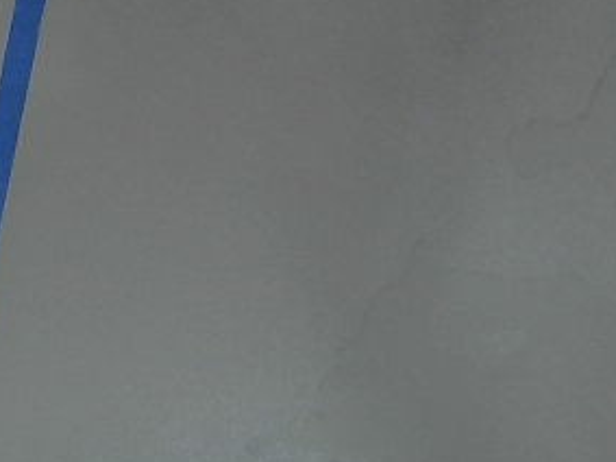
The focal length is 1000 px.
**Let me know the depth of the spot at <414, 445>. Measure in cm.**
33.7 centimetres.

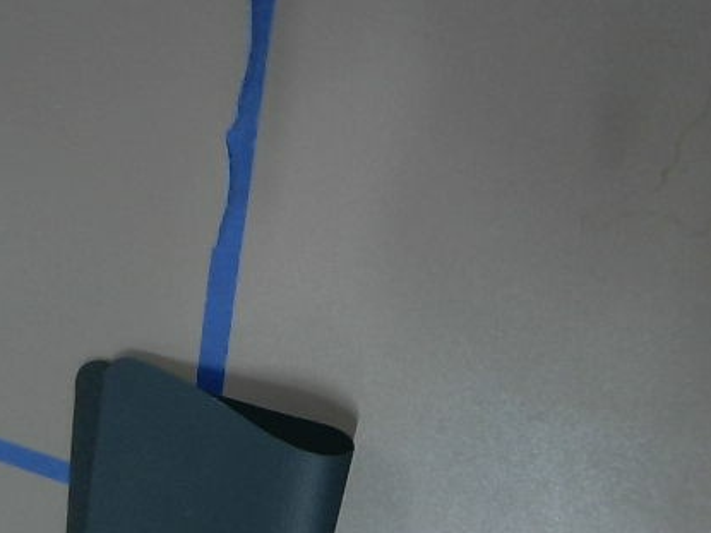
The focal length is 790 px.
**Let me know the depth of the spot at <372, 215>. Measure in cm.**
20.1 centimetres.

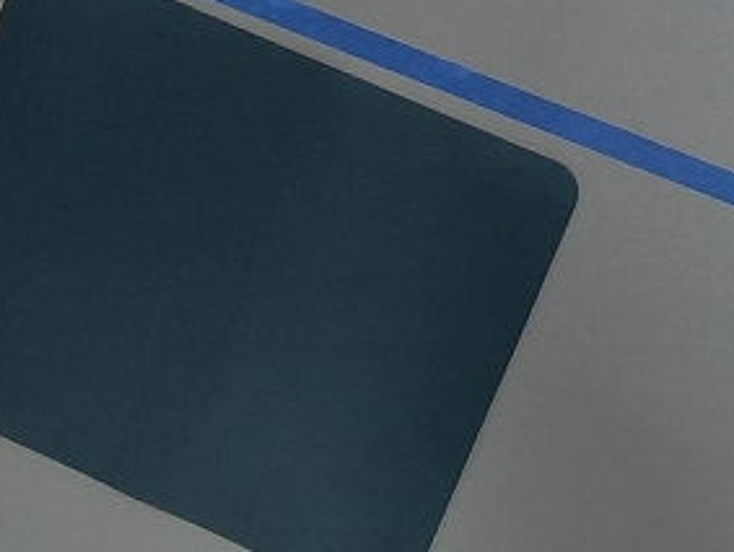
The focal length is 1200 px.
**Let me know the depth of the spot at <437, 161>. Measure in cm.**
40.1 centimetres.

